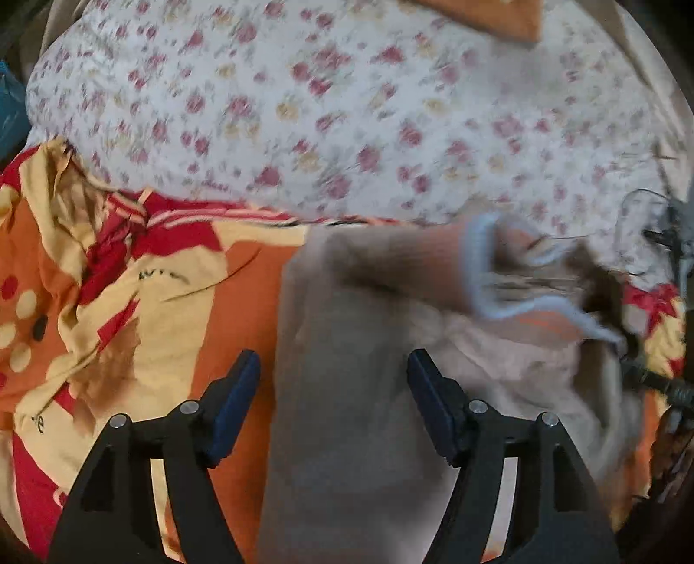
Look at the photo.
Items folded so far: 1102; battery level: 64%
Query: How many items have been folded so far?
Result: So far, 1102 items have been folded.
Query: How much further from the lens than the surface at (x=224, y=451) is the surface at (x=351, y=118)?
Result: 18.7cm
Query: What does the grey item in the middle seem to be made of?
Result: Soft fabric
Query: Tell me how far into the scene the floral quilt at (x=347, y=109) sits, measured from the camera.
Result: 25.2cm
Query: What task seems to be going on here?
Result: A grey piece of cloth seems to be getting folded on a bed.
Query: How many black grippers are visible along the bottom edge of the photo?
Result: Two grippers
